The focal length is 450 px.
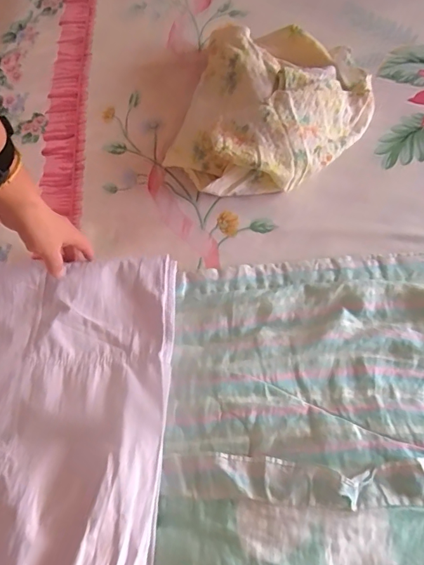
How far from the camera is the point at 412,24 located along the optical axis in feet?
2.52

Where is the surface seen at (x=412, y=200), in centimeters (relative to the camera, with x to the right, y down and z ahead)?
(27.2, -11.8, 64.3)

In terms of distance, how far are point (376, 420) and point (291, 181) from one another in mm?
307

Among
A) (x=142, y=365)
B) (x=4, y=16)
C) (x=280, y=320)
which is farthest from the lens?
(x=4, y=16)

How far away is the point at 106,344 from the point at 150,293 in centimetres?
8.2

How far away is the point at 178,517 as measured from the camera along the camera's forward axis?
0.46 metres

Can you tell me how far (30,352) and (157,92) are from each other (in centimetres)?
45.0

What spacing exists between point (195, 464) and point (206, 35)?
0.65m

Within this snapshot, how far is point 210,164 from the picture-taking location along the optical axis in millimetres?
619

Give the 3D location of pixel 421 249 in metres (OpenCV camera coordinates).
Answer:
(0.273, -0.048, 0.623)

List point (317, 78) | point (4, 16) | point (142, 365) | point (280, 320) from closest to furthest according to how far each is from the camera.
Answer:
point (142, 365) < point (280, 320) < point (317, 78) < point (4, 16)

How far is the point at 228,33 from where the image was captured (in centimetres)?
66.1

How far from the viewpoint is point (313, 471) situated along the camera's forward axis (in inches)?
18.07

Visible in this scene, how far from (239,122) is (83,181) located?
0.789ft

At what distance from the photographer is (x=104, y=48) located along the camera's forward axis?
71.4 centimetres

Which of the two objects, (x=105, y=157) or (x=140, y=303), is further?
(x=105, y=157)

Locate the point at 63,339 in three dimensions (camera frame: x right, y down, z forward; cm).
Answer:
(-18.0, 6.6, 52.2)

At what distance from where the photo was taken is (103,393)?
48.8 cm

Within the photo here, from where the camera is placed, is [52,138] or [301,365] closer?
[301,365]

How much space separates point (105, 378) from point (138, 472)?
107 millimetres

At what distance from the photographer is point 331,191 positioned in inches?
24.80

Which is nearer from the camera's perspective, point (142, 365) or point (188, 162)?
point (142, 365)

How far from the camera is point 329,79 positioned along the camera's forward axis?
25.46 inches
